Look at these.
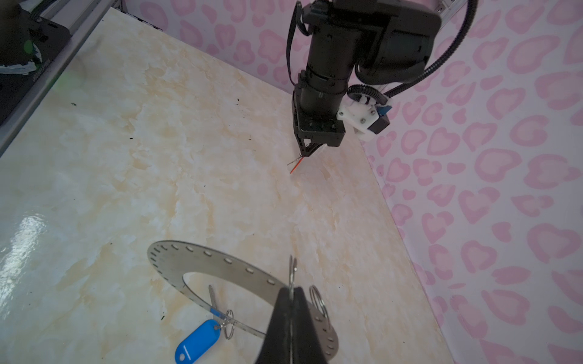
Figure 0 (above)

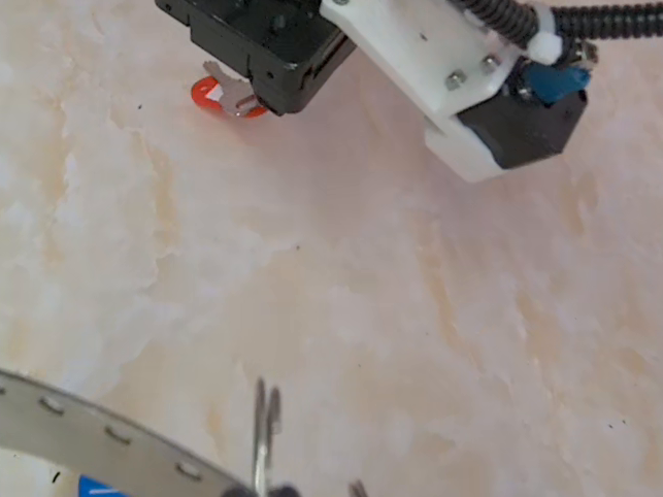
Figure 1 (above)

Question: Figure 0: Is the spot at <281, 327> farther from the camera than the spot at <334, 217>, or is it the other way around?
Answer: Probably the spot at <334, 217>.

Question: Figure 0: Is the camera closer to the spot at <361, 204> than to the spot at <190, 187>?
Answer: No.

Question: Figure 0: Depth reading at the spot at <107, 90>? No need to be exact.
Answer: 313 millimetres from the camera.

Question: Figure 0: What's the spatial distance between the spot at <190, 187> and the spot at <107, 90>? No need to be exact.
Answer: Straight line: 192 millimetres.

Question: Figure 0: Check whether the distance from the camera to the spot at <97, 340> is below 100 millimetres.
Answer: No.

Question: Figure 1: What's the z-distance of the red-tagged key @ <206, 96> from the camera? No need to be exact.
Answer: 352 millimetres from the camera.

